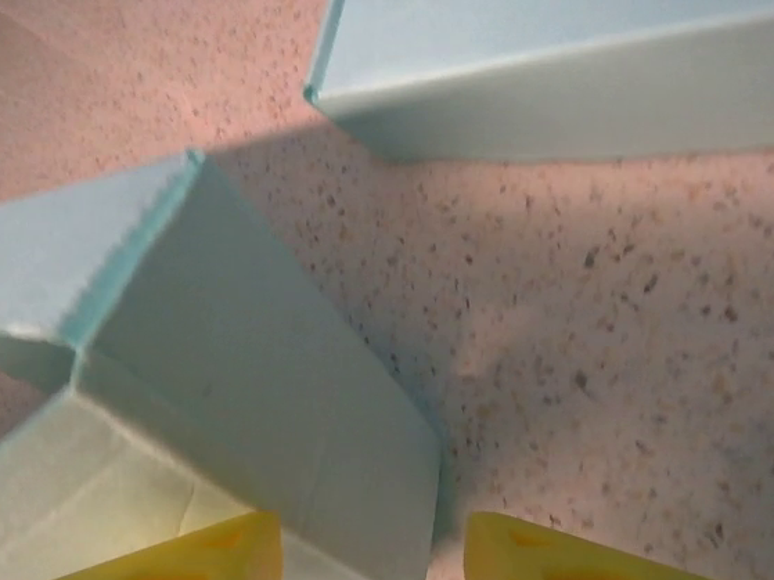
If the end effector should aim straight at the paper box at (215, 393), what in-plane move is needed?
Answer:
2.4cm left, then 2.8cm up.
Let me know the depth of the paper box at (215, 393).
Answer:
~8.3cm.
